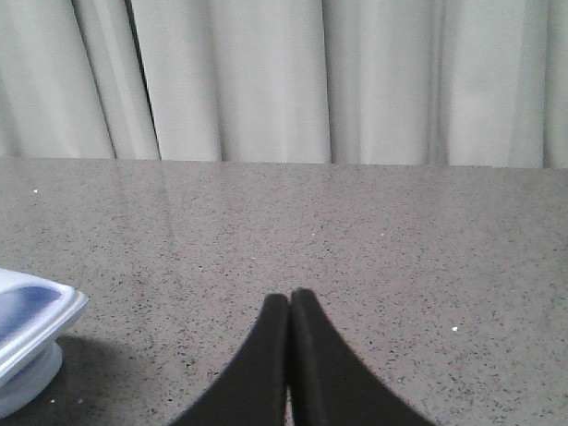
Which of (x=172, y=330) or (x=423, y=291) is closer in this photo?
(x=172, y=330)

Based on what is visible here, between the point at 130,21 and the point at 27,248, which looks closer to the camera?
the point at 27,248

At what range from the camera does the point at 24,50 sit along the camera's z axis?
2.190 ft

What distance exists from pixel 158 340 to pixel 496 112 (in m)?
0.51

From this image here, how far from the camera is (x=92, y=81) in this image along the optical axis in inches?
26.64

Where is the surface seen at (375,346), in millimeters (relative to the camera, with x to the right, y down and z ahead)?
(68, 100, 340)

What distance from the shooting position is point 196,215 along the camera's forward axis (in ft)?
1.75

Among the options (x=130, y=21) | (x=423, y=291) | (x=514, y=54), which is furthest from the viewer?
(x=130, y=21)

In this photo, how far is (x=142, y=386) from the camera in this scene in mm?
318

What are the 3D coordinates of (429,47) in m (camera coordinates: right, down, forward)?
(0.189, -0.216, 0.587)

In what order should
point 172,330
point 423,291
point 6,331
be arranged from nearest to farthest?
point 6,331, point 172,330, point 423,291

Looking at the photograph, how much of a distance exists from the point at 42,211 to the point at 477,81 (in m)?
0.57

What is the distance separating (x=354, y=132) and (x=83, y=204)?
0.38 meters

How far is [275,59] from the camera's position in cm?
61.5

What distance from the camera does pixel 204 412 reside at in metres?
0.07

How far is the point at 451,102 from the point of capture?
0.61 m

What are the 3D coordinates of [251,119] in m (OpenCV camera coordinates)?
(-0.048, -0.139, 0.671)

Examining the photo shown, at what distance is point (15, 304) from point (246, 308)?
170mm

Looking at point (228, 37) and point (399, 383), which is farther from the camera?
point (228, 37)

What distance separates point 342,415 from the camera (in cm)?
6.5

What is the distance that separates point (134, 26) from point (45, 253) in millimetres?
337

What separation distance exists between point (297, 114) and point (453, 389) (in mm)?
433

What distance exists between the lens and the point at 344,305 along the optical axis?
15.08 inches
